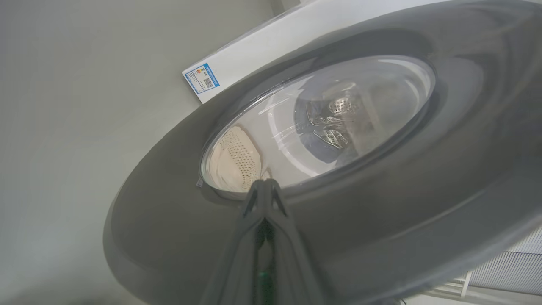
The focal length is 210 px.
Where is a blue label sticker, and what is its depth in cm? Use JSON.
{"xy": [200, 76], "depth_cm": 62.5}
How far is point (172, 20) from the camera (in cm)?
62.4
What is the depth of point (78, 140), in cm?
42.2
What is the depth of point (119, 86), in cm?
49.4
